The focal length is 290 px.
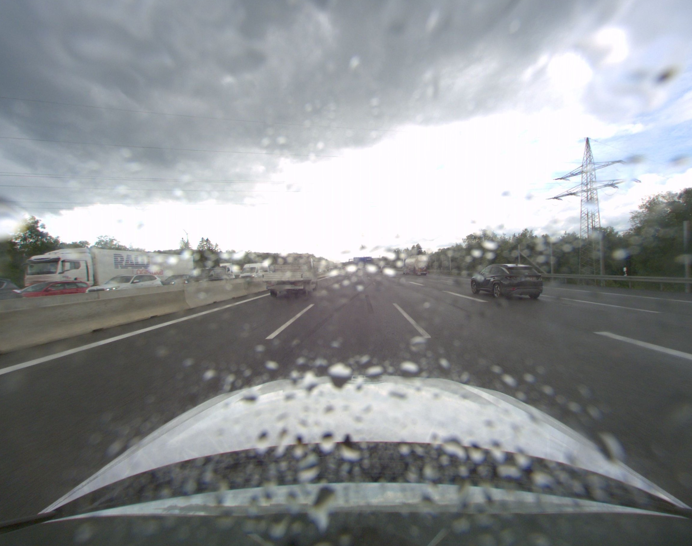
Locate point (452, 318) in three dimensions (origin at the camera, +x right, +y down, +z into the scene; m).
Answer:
(3.12, 1.29, 8.35)

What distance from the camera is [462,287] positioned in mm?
20916

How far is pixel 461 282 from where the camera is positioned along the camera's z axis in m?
26.1

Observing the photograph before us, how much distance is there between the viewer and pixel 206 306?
509 inches

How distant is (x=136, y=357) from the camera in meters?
5.46

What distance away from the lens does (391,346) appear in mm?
5671

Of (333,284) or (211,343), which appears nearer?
(211,343)

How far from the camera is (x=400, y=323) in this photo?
7.79 meters

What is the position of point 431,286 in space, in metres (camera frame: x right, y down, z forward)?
(6.84, 1.02, 22.78)

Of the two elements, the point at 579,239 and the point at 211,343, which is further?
the point at 579,239

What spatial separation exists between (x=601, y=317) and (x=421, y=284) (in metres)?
17.6

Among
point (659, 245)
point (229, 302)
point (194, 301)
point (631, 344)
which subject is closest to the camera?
point (631, 344)

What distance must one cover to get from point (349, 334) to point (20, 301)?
37.5ft

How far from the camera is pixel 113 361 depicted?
522 cm

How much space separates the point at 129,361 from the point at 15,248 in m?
92.1

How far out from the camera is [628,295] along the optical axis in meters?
13.6

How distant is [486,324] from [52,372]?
8803 millimetres

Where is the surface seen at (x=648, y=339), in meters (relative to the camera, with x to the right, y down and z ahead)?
(6.06, 1.30, 5.63)

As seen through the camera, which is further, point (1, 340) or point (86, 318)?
point (86, 318)

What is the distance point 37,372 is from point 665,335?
11.7 metres

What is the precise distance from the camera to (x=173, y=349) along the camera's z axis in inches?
228

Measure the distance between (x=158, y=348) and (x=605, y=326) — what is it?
395 inches

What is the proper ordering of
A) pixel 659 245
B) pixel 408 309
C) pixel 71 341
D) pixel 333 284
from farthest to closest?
pixel 659 245
pixel 333 284
pixel 408 309
pixel 71 341
